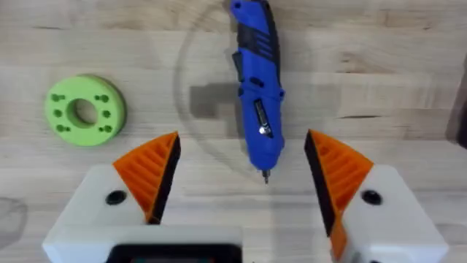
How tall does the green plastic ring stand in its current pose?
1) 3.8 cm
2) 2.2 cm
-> 2) 2.2 cm
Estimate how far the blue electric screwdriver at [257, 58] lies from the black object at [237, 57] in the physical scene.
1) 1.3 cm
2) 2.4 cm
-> 2) 2.4 cm
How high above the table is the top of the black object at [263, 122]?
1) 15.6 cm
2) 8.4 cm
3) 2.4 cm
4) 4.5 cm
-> 4) 4.5 cm
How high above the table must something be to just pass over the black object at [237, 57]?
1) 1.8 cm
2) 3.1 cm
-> 2) 3.1 cm
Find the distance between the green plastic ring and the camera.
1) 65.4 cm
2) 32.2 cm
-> 2) 32.2 cm
